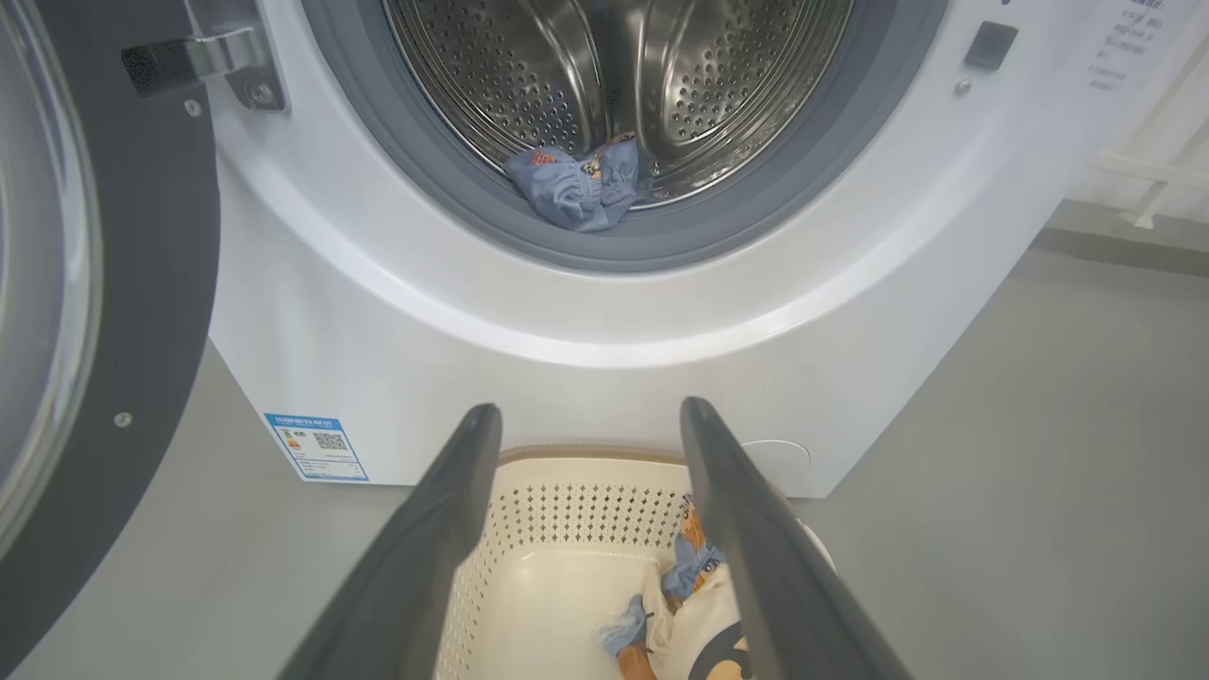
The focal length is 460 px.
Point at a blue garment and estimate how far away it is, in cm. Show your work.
Position in the image: (581, 195)
Opposite edges: (570, 156), (578, 231)
Span in the image = √((578 - 570)² + (231 - 156)²) = 75 px
Physical span ≈ 5.4 cm
Depth = focal length · physical span / span in the image = 460 · 5.4 / 75 = 33.1 cm
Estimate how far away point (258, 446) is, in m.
0.54
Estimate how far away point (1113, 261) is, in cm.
120.8
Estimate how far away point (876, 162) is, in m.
0.29
